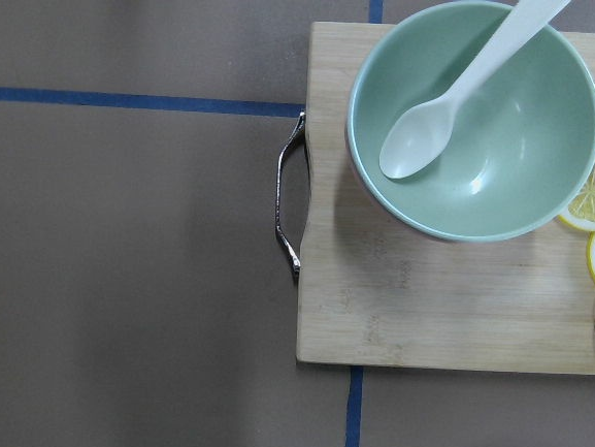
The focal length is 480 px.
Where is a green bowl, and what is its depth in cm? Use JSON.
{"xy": [518, 159], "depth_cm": 29.7}
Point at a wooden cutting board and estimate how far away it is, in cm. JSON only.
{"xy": [394, 296], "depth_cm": 32.7}
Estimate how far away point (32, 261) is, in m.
0.340
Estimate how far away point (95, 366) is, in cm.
33.6
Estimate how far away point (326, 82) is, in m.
0.335
